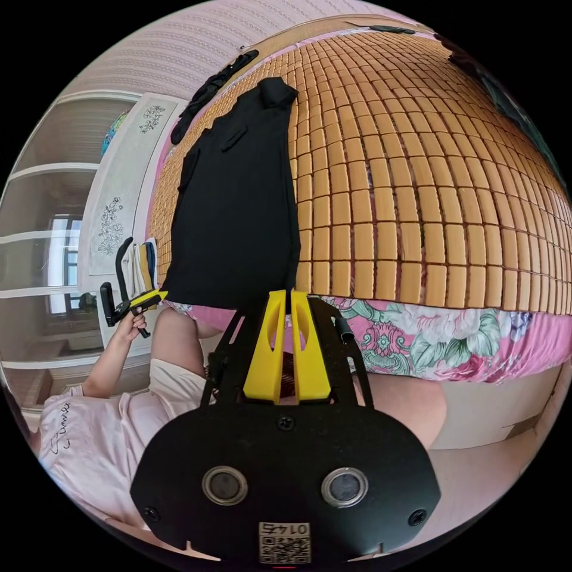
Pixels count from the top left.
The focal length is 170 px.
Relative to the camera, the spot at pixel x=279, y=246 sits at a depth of 9.2 inches.
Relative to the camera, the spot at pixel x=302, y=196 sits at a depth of 8.7 inches.
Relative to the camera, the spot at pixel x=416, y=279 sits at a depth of 5.8 inches.
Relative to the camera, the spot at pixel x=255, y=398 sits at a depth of 2.3 inches.
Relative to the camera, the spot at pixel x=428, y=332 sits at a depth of 5.7 inches.
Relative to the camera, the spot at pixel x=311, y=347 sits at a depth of 3.0 inches.
